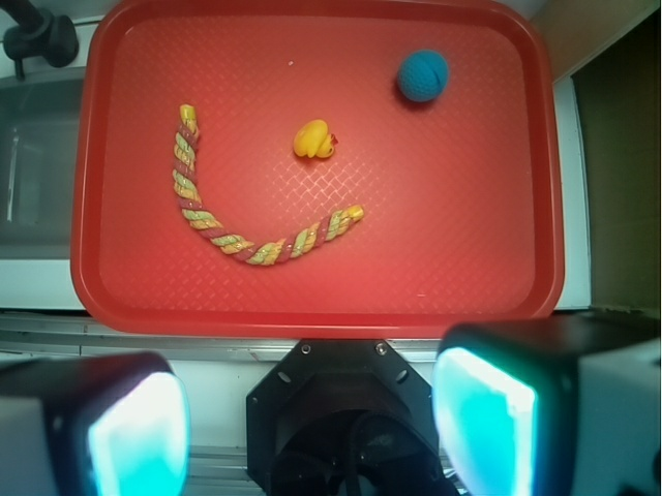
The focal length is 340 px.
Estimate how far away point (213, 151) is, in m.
0.29
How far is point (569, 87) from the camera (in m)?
0.31
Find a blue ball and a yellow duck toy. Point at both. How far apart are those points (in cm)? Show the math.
Blue ball: at (422, 75), depth ≈ 27.2 cm
Yellow duck toy: at (313, 140), depth ≈ 27.4 cm
Difference across the image ≈ 10.4 cm
Depth difference = 27.4 − 27.2 = 0.2 cm
Distance = √(difference across the image² + depth difference²) = √(10.4² + 0.2²) = 10.4 cm
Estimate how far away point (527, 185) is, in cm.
29.3
